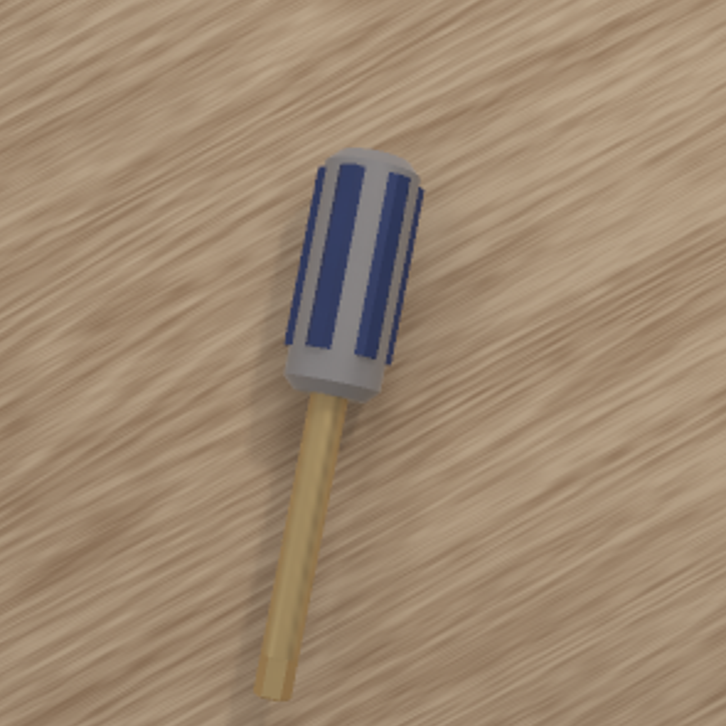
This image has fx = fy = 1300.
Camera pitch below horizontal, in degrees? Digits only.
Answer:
85
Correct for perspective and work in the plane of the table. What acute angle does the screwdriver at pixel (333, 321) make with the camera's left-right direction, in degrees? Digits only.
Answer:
79
